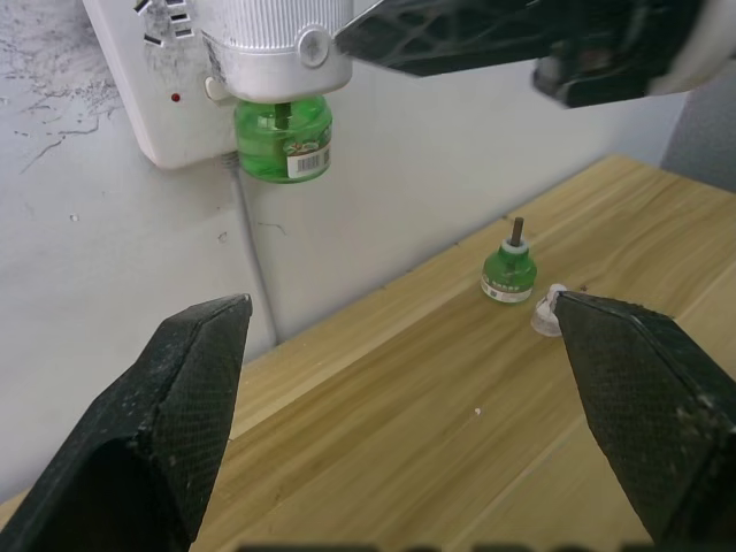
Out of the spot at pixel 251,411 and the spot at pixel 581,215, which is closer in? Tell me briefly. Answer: the spot at pixel 251,411
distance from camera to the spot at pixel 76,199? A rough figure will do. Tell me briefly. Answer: Roughly 23 cm from the viewpoint.
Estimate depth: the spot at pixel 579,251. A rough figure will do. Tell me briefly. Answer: Around 48 cm.
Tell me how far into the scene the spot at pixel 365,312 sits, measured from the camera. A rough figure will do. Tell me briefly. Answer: 43 cm.
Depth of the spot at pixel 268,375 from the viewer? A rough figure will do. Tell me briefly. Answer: The camera is 38 cm from the spot at pixel 268,375.
